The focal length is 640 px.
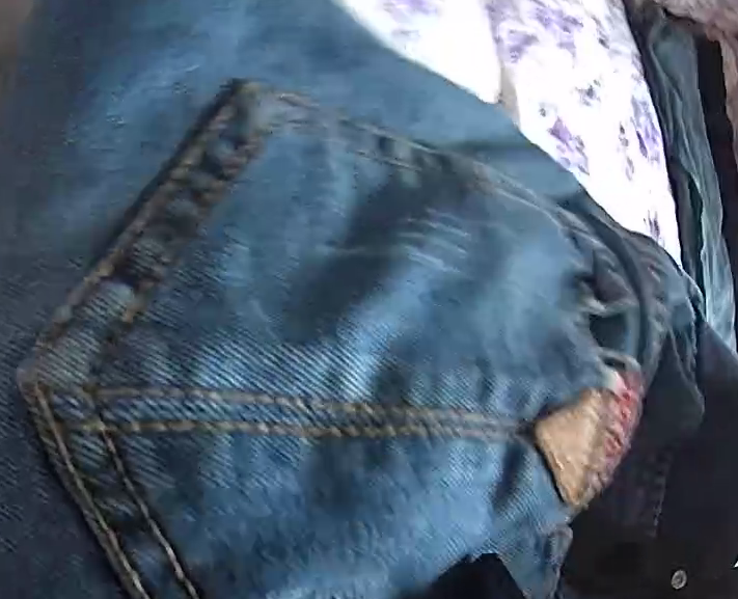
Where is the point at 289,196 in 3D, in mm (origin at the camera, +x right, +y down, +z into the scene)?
(-12, -17, 102)

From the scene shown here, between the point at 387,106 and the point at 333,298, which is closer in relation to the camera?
the point at 333,298

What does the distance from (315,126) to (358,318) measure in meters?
0.037

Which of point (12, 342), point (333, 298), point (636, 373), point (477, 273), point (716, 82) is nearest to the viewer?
point (12, 342)

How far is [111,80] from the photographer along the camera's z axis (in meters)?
0.094

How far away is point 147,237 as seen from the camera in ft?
0.285

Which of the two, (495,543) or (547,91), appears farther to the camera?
(547,91)

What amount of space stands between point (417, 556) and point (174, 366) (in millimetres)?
49

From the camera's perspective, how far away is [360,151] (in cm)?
11.6

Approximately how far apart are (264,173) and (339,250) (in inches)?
0.68

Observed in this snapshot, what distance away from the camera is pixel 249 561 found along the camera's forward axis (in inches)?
3.02

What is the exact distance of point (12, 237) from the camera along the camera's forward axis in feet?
0.268

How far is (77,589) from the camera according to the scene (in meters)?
0.064

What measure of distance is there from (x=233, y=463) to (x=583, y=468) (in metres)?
0.082

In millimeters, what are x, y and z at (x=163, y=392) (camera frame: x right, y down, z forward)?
(-26, 12, 77)

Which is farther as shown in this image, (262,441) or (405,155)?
(405,155)

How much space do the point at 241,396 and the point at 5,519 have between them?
0.115 feet

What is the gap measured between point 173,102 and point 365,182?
0.118ft

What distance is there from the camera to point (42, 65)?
93 millimetres

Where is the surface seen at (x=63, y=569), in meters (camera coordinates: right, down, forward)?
(-0.036, 0.032, 0.065)

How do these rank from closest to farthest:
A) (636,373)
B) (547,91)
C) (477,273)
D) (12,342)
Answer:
(12,342)
(477,273)
(636,373)
(547,91)

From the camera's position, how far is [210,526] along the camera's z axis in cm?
7.5

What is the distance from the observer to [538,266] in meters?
0.133
